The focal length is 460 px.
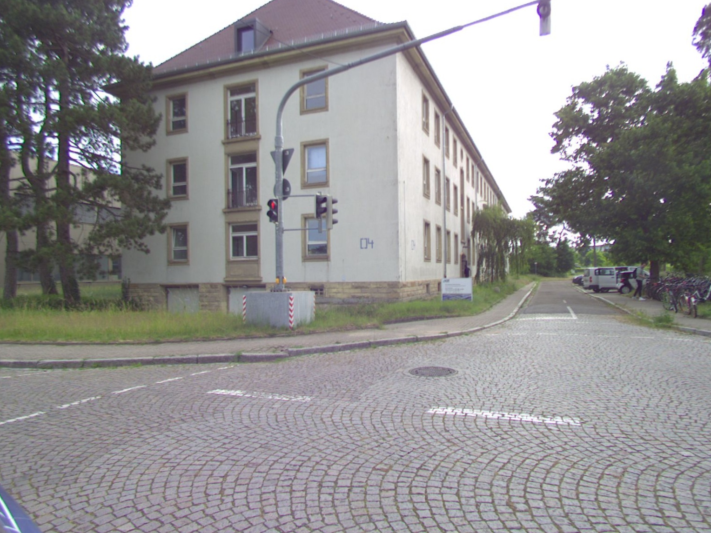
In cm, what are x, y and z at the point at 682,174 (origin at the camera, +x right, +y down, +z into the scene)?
(1525, -416, 2128)

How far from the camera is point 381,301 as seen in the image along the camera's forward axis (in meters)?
20.8

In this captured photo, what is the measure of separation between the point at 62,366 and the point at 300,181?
15194mm

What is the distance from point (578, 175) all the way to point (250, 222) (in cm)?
1890

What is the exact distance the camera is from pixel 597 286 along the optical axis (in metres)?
33.8

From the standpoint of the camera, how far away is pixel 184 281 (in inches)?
997

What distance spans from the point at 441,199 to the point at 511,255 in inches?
417

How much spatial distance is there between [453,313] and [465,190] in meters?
24.0

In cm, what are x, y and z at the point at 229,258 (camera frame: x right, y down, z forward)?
(-657, -40, 2438)

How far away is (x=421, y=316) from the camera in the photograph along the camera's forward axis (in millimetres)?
16861

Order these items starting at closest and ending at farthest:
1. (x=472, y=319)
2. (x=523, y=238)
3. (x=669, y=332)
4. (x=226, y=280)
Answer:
(x=669, y=332), (x=472, y=319), (x=226, y=280), (x=523, y=238)

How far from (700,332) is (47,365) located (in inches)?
568

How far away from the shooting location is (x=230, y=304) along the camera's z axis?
2462 cm

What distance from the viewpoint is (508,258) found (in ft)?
121

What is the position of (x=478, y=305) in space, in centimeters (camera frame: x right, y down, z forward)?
(510, 157, 1920)

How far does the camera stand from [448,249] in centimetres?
3160

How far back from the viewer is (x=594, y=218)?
80.3ft

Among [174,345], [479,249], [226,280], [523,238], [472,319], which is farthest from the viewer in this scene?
[479,249]

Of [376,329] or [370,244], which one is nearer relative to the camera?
[376,329]

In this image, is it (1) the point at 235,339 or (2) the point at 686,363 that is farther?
(1) the point at 235,339

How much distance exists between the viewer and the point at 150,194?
2286cm

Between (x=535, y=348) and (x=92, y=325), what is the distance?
10.1 m

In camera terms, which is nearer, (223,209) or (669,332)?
(669,332)
